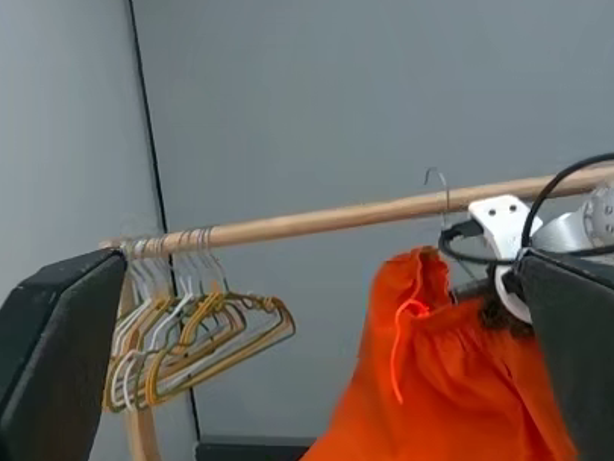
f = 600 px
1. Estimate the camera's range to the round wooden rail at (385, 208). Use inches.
26.8 inches.
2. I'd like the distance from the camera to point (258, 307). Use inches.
31.3 inches.
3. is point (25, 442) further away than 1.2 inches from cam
Yep.
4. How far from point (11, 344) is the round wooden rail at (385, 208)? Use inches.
24.7 inches.
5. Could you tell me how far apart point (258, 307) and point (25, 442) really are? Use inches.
29.0 inches.
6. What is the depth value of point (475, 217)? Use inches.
18.8 inches.
